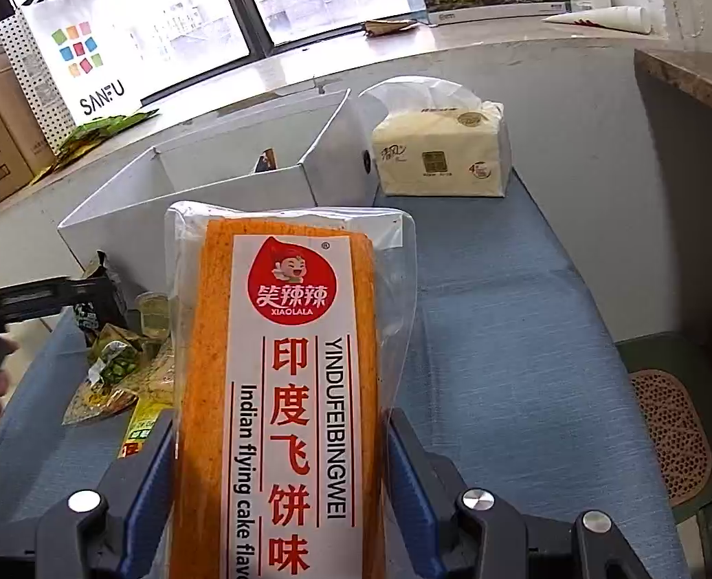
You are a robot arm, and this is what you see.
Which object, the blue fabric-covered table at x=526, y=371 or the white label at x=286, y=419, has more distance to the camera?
The blue fabric-covered table.
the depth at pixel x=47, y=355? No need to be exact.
0.39 m.
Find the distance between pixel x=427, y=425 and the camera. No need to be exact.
0.24 m.
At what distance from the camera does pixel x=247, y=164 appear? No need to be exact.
0.50 m.
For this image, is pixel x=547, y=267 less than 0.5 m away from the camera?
Yes.
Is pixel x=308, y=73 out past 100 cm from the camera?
No.
